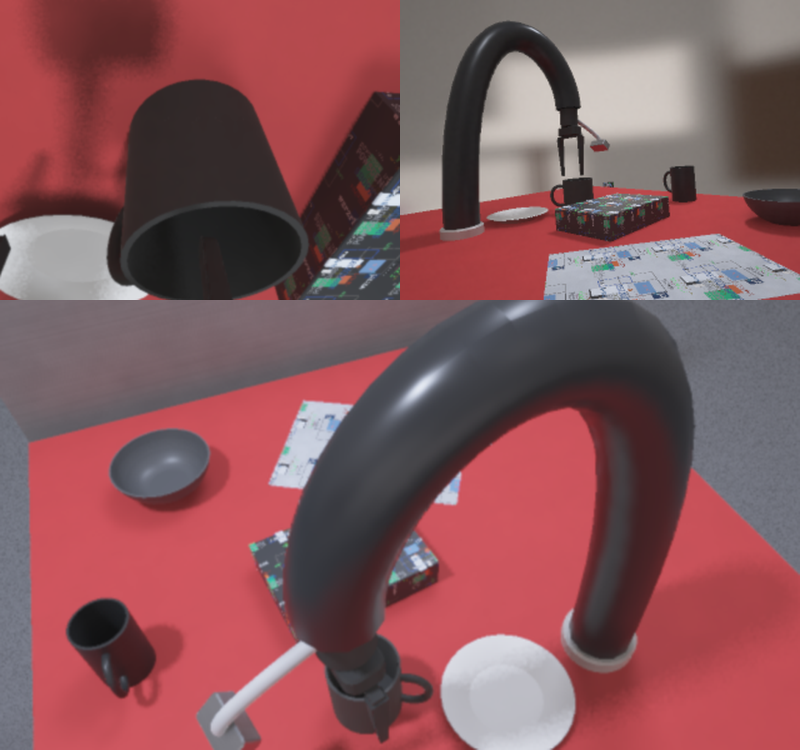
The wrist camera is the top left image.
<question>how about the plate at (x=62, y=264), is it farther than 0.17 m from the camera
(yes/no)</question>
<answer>Yes</answer>
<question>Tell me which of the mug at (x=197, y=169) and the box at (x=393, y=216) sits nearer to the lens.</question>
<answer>I'd say the mug.</answer>
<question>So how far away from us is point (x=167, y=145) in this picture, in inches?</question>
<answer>Around 6.1 in.</answer>
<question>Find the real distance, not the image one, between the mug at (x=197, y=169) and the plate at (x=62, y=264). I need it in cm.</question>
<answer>Looks like 22.3 cm.</answer>
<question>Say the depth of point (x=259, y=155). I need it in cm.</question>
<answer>The camera is 15.8 cm from point (x=259, y=155).</answer>
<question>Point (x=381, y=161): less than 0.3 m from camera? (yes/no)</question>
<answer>Yes</answer>
